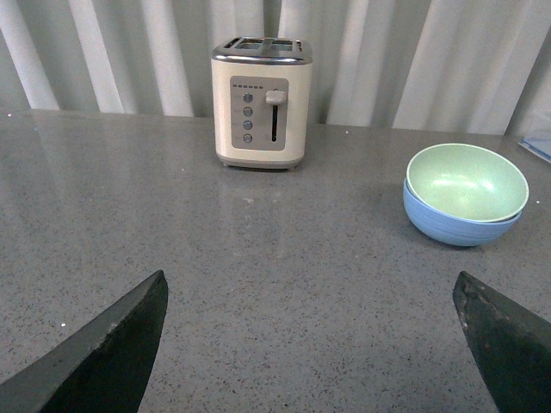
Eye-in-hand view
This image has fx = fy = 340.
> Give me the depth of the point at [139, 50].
76.2 centimeters
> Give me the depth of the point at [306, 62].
48.2 centimeters
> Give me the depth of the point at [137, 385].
8.3 centimeters
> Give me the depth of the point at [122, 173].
55.5 centimeters
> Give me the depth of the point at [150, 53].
75.6 centimeters
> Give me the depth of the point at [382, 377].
27.1 centimeters
